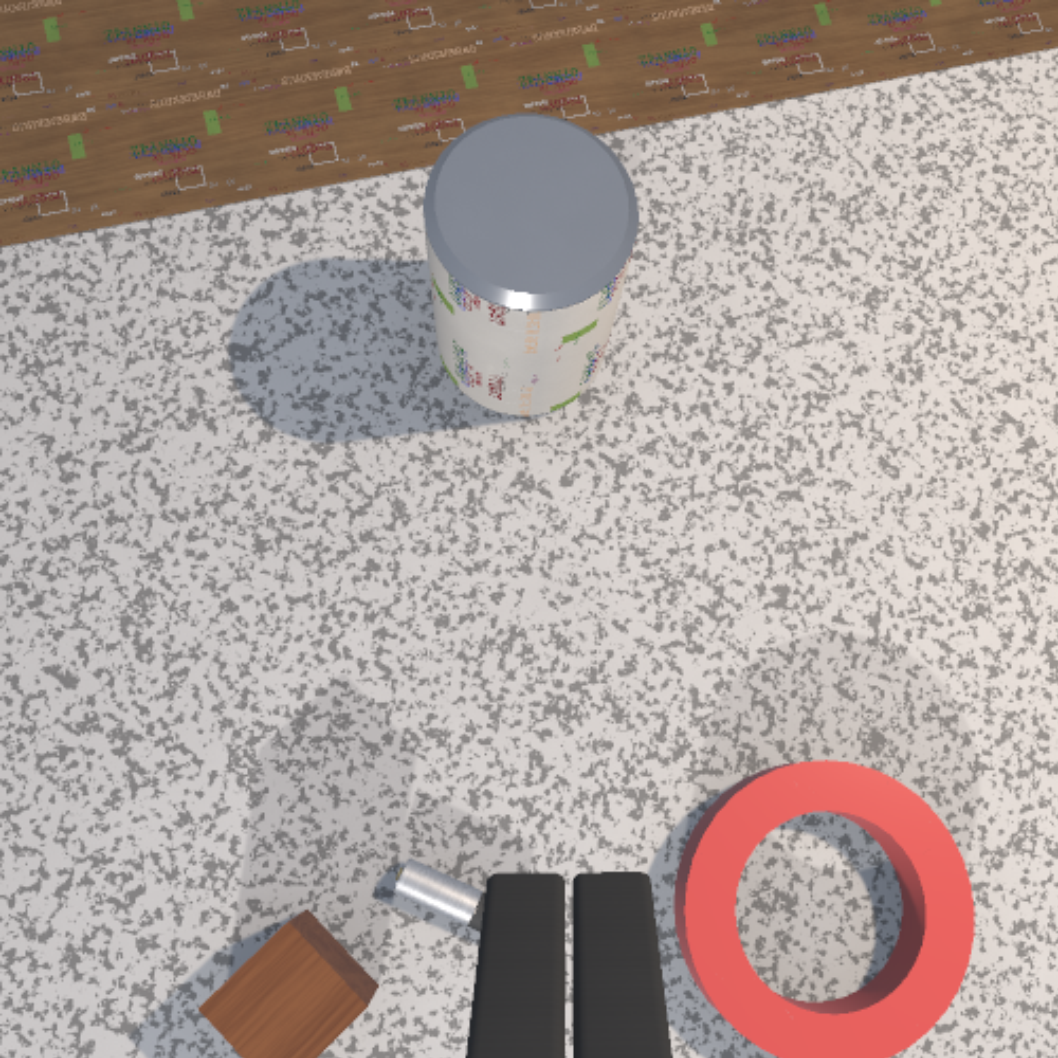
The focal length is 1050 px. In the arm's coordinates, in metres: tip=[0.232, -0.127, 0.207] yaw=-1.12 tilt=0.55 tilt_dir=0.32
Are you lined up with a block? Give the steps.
Block: pixel (290, 1001)
Going straight down, the gripper lands at: (509, 832)
Offset right in the picture ~ -0.077 m
Offset up in the picture ~ -0.055 m
Picture right, in the arm's axes = (cos(yaw), sin(yaw)) = (cos(-1.12), sin(-1.12)) = (0.436, -0.900)
Picture up, in the arm's axes = (-sin(yaw), cos(yaw)) = (0.900, 0.436)
Move = offset right * picture right + offset up * picture up = -0.077 * (0.436, -0.900) + (-0.055) * (0.900, 0.436) = (-0.083, 0.045) m
Goal = tip + move = (0.232, -0.127) + (-0.083, 0.045) = (0.149, -0.082) m
Length of the move = sqrt((-0.083)**2 + 0.045**2) = 0.094 m
Lined up (within 0.02 m)? 0.094 >= 0.02, so no
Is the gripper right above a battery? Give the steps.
Battery: pixel (441, 894)
Going straight down, the gripper lands at: (509, 832)
Offset right in the picture ~ -0.027 m
Offset up in the picture ~ -0.022 m
Picture right, in the arm's axes = (cos(yaw), sin(yaw)) = (cos(-1.12), sin(-1.12)) = (0.436, -0.900)
Picture up, in the arm's axes = (-sin(yaw), cos(yaw)) = (0.900, 0.436)
Move = offset right * picture right + offset up * picture up = -0.027 * (0.436, -0.900) + (-0.022) * (0.900, 0.436) = (-0.032, 0.015) m
Goal = tip + move = (0.232, -0.127) + (-0.032, 0.015) = (0.200, -0.112) m
Length of the move = sqrt((-0.032)**2 + 0.015**2) = 0.035 m
Lined up (within 0.02 m)? 0.035 >= 0.02, so no
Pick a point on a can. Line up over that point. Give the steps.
Can: pixel (527, 259)
Going straight down, the gripper lands at: (509, 832)
Offset right in the picture ~ 0.002 m
Offset up in the picture ~ 0.191 m
Picture right, in the arm's axes = (cos(yaw), sin(yaw)) = (cos(-1.12), sin(-1.12)) = (0.436, -0.900)
Picture up, in the arm's axes = (-sin(yaw), cos(yaw)) = (0.900, 0.436)
Move = offset right * picture right + offset up * picture up = 0.002 * (0.436, -0.900) + 0.191 * (0.900, 0.436) = (0.173, 0.081) m
Goal = tip + move = (0.232, -0.127) + (0.173, 0.081) = (0.405, -0.046) m
Length of the move = sqrt(0.173**2 + 0.081**2) = 0.191 m
Lined up already (within 0.02 m)? 0.191 >= 0.02, so no
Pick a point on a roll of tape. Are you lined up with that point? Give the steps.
Roll of tape: pixel (917, 949)
Going straight down, the gripper lands at: (509, 832)
Offset right in the picture ~ 0.158 m
Offset up in the picture ~ -0.045 m
Picture right, in the arm's axes = (cos(yaw), sin(yaw)) = (cos(-1.12), sin(-1.12)) = (0.436, -0.900)
Picture up, in the arm's axes = (-sin(yaw), cos(yaw)) = (0.900, 0.436)
Move = offset right * picture right + offset up * picture up = 0.158 * (0.436, -0.900) + (-0.045) * (0.900, 0.436) = (0.028, -0.162) m
Goal = tip + move = (0.232, -0.127) + (0.028, -0.162) = (0.260, -0.289) m
Length of the move = sqrt(0.028**2 + (-0.162)**2) = 0.164 m
Lined up (within 0.02 m)? 0.164 >= 0.02, so no
